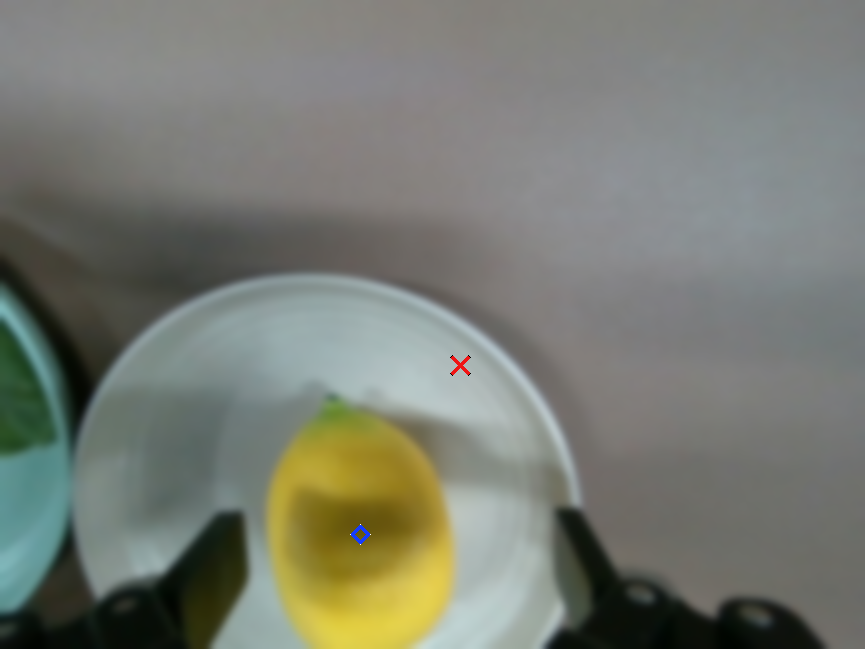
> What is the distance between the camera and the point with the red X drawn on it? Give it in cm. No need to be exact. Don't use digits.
twenty centimetres
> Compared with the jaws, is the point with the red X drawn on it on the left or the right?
right
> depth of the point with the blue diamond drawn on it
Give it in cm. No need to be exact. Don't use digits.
sixteen centimetres
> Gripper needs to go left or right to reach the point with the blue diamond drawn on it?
left
